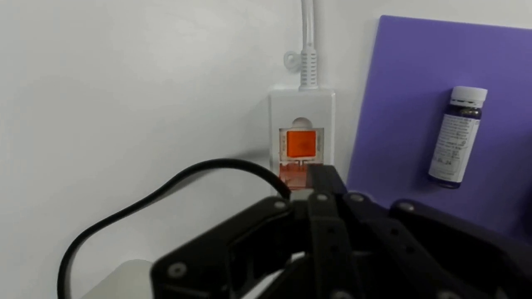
longest side of the loose bottle: 0.07 meters.
the loose bottle depth (from camera): 0.23 meters.
true distance the loose bottle at x=457, y=137 to the orange-red switch at x=301, y=144: 0.12 meters.
